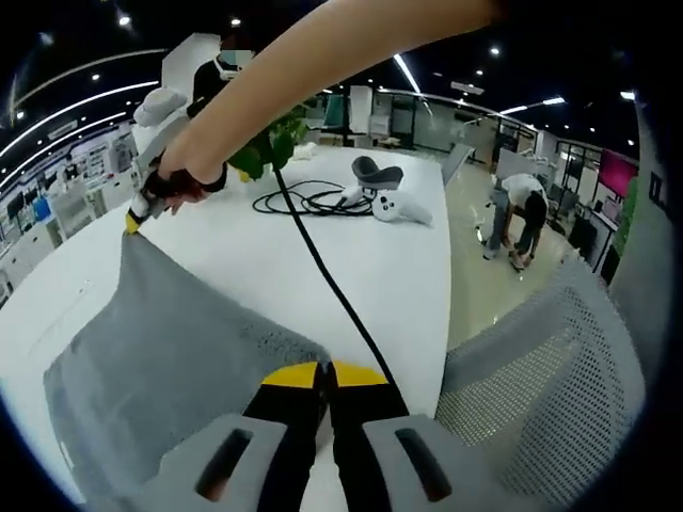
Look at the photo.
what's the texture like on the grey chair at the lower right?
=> it has a mesh texture full of little holes.
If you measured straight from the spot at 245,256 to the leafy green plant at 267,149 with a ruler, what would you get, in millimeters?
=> 289 millimeters.
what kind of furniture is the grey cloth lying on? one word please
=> table
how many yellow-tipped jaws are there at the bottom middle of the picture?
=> there are two yellow-tipped jaws.
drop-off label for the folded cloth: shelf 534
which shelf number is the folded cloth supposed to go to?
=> shelf 534
